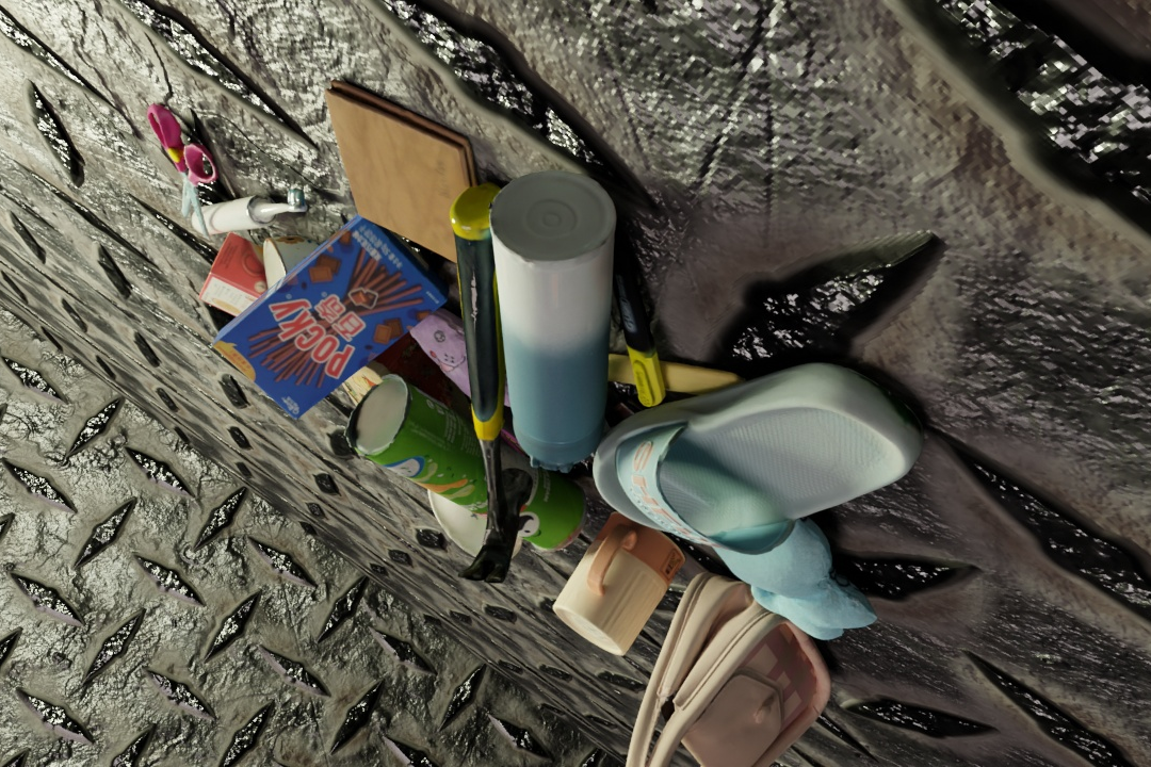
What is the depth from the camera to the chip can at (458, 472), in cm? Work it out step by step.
Edge pixels: (358, 404), (582, 524)
Physical size across the line of sight ≈ 21.6 cm
Size in the image = √((582 - 358)² + (524 - 404)²) = 254 px
Focal length ≈ 980 px
Distance from the camera = focal length · physical size / size in the image = 980 · 21.6 / 254 = 83.3 cm
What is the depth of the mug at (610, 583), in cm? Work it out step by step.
Edge pixels: (655, 530), (585, 639)
Physical size across the line of sight ≈ 11.8 cm
Size in the image = √((655 - 585)² + (639 - 530)²) = 130 px
Distance from the camera = focal length · physical size / size in the image = 980 · 11.8 / 130 = 89.0 cm
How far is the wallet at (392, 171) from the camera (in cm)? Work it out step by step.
Edge pixels: (328, 111), (476, 184)
Physical size across the line of sight ≈ 10.1 cm
Size in the image = √((476 - 328)² + (184 - 111)²) = 165 px
Distance from the camera = focal length · physical size / size in the image = 980 · 10.1 / 165 = 60.0 cm
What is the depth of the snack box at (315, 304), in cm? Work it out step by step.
Edge pixels: (248, 378), (409, 248)
Physical size across the line of sight ≈ 15.0 cm
Size in the image = √((409 - 248)² + (378 - 248)²) = 207 px
Distance from the camera = focal length · physical size / size in the image = 980 · 15.0 / 207 = 71.0 cm
